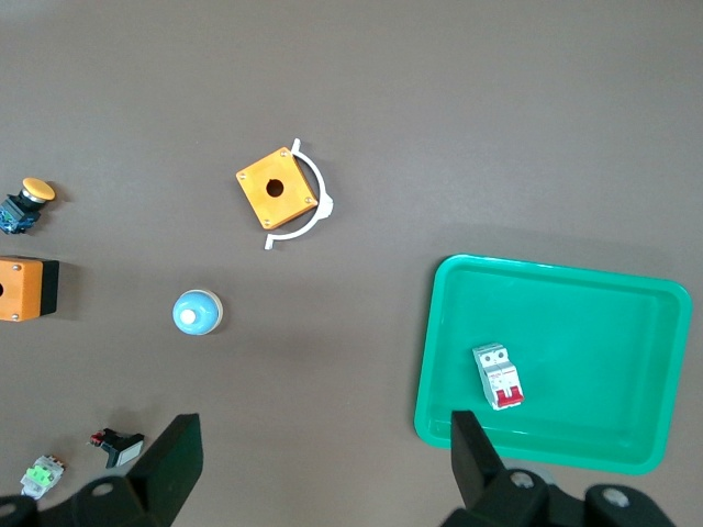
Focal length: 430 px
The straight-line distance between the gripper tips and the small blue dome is 43.9 centimeters.
